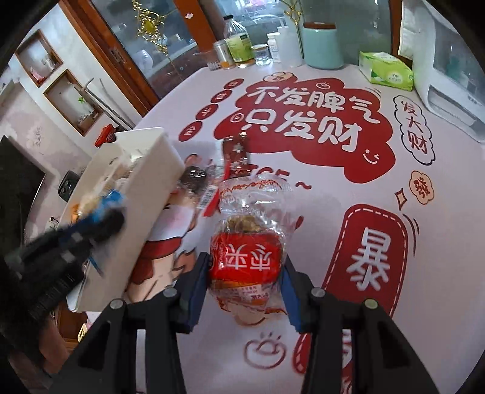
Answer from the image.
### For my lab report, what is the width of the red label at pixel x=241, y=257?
1.1 inches

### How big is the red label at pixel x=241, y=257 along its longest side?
1.5 inches

